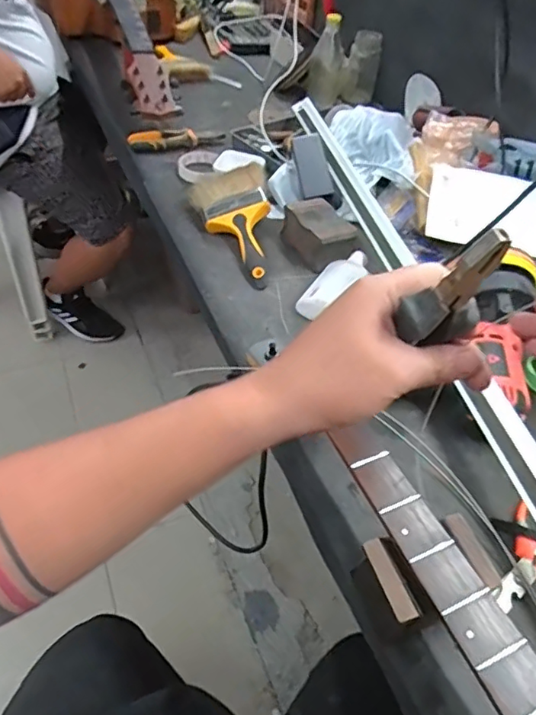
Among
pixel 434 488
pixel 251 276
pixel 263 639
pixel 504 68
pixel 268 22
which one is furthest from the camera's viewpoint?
pixel 268 22

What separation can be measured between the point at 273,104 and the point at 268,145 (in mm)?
290

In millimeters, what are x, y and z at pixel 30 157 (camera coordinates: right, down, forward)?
(-550, -463, 1245)

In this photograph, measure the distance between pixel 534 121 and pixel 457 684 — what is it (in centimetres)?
79.7

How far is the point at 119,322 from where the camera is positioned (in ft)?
5.731

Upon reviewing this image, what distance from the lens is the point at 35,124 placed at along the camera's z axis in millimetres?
1240

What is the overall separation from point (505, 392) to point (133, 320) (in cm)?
139.3

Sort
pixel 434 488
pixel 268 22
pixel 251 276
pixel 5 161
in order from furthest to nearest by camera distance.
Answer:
pixel 268 22 → pixel 5 161 → pixel 251 276 → pixel 434 488

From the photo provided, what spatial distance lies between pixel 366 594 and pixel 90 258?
123.4 centimetres

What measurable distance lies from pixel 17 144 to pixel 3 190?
146 mm

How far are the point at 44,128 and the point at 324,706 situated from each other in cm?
128.4

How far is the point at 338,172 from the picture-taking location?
2.795 feet

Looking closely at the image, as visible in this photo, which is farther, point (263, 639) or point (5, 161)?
point (5, 161)

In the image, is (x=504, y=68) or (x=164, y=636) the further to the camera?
(x=164, y=636)

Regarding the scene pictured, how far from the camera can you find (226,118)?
1.137 metres

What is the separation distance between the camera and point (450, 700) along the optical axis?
0.408 metres

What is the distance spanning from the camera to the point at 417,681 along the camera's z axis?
0.421m

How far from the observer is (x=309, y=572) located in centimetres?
119.3

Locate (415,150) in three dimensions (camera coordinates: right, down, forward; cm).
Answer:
(24.2, -33.8, 88.6)

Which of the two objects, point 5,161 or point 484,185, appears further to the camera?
point 5,161

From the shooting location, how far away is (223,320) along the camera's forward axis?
2.365 feet

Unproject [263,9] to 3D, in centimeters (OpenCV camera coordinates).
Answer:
(-1.3, -99.7, 155.0)

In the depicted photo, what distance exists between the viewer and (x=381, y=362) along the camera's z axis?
31.8 cm
